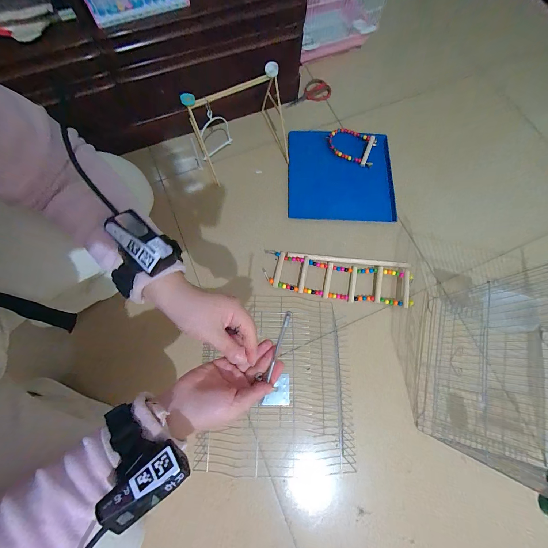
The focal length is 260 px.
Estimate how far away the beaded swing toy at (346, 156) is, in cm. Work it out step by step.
Edges: (327, 135), (375, 146)
Real span ≈ 15.4 cm
Span in the image = √((375 − 327)² + (146 − 135)²) = 49 px
Distance from the camera = focal length × real span / span in the image = 260 × 15.4 / 49 = 81.7 cm
